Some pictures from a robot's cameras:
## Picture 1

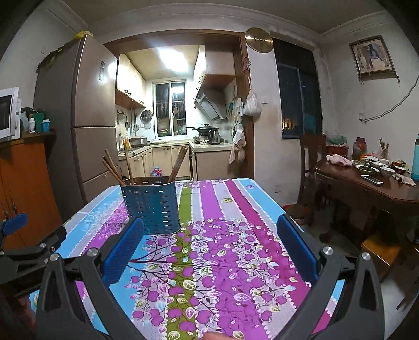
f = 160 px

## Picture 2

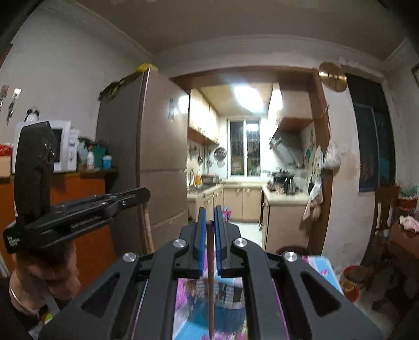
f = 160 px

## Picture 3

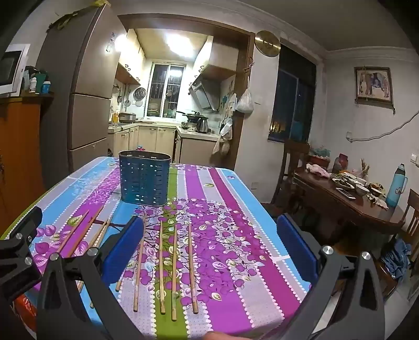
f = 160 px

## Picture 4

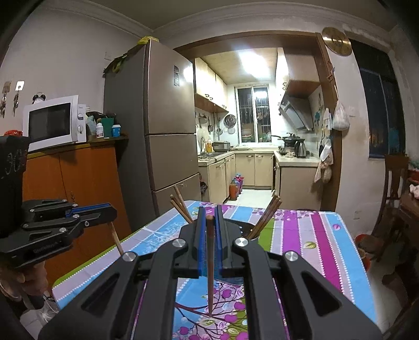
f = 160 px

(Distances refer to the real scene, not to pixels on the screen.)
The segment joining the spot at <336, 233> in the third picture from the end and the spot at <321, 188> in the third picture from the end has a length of 0.49 m.
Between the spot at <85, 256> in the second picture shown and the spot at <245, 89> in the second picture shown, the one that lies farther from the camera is the spot at <245, 89> in the second picture shown.
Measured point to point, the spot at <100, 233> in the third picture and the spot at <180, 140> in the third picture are 1.67 m apart.
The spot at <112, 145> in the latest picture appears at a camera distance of 0.90 m.
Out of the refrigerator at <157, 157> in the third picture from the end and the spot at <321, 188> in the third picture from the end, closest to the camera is the refrigerator at <157, 157> in the third picture from the end.
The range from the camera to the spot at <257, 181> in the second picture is 3.35 m.
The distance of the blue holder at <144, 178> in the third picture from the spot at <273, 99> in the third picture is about 1.73 m.
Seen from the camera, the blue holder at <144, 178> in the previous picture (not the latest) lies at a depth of 0.41 m.
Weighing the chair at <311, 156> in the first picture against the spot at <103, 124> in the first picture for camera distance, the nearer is the spot at <103, 124> in the first picture.
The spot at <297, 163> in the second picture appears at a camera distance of 2.03 m.
